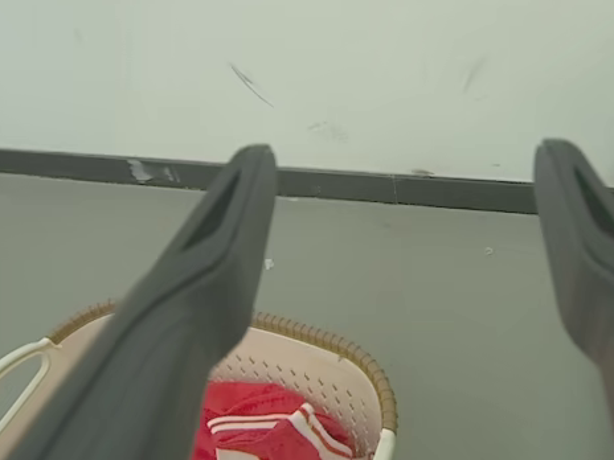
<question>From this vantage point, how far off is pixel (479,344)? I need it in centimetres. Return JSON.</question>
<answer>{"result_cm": 62.7}</answer>
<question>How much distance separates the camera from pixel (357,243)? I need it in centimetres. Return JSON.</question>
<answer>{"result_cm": 74.9}</answer>
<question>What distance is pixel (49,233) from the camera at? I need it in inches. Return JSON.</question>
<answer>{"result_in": 34.4}</answer>
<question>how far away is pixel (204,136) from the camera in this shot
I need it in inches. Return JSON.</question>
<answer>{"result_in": 31.6}</answer>
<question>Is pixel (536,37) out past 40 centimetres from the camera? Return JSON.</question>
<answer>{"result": true}</answer>
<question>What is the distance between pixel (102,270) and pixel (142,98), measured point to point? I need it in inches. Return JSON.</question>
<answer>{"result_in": 8.2}</answer>
